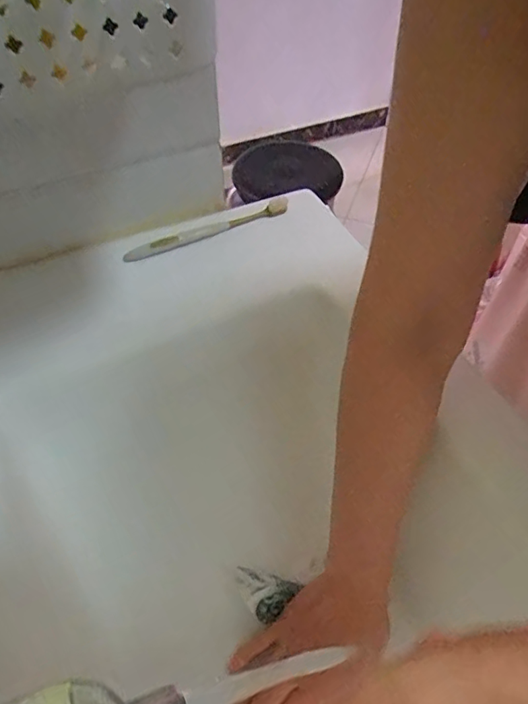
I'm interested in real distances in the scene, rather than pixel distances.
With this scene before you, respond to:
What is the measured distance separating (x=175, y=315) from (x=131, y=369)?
66 millimetres

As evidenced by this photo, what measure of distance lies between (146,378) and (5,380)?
4.62 inches

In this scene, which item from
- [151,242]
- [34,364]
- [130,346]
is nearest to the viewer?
[34,364]

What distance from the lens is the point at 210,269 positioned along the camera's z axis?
498mm

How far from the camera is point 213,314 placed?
1.563ft

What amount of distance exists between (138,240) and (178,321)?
0.10m

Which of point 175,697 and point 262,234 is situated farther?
point 262,234

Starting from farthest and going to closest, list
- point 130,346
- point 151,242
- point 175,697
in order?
1. point 151,242
2. point 130,346
3. point 175,697

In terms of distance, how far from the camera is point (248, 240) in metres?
0.52

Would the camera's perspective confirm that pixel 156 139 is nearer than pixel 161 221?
Yes

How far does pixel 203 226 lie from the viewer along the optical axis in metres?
0.52

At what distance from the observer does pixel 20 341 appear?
0.41 meters

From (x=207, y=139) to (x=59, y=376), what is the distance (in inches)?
10.41

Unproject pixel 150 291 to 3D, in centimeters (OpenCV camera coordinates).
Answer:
(-10.8, -5.8, 47.6)

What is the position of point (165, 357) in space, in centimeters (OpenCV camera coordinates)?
(-9.1, 0.5, 46.3)

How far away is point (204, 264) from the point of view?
0.50 m

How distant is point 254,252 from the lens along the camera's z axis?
0.51m

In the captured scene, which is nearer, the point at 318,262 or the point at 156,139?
the point at 156,139

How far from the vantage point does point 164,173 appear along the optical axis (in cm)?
47.9

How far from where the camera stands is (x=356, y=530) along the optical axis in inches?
15.50

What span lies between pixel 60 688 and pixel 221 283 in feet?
1.23

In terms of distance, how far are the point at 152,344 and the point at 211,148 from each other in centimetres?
20.7

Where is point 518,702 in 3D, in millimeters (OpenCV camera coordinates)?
(103, 142, 202)
